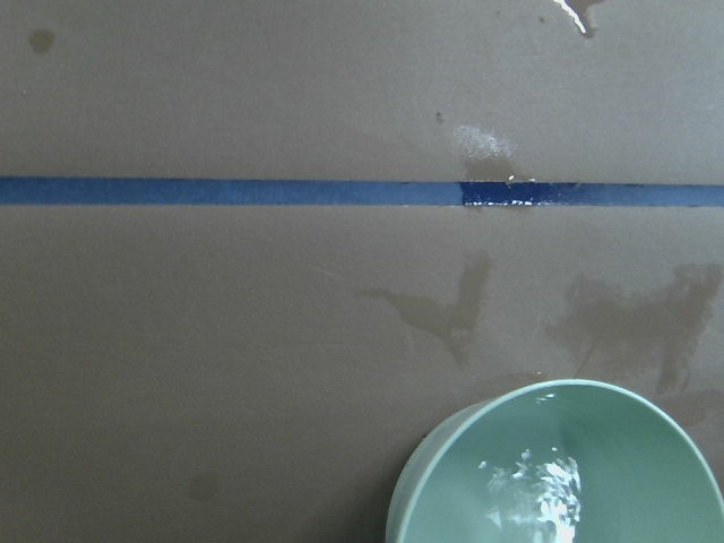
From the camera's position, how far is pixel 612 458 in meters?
0.20

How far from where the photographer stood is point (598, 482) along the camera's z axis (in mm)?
202

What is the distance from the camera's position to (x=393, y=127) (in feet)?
0.70

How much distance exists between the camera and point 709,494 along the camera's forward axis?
7.22 inches

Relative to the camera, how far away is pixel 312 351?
0.639 feet

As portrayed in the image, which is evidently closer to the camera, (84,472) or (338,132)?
(84,472)

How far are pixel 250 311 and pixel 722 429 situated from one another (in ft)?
0.70

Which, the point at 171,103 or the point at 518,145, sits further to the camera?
the point at 518,145

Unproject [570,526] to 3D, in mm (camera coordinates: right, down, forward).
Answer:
(81, 98, 203)

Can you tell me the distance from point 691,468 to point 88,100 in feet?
0.82

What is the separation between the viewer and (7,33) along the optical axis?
182mm

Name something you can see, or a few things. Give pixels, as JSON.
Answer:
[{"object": "water", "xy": [532, 499]}]

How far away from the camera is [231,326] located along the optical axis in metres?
0.19

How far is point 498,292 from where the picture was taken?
0.706ft

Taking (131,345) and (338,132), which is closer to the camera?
(131,345)

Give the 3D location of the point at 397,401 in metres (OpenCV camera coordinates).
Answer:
(0.013, 0.048, 0.200)

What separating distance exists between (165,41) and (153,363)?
118 millimetres

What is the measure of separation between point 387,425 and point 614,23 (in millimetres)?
210
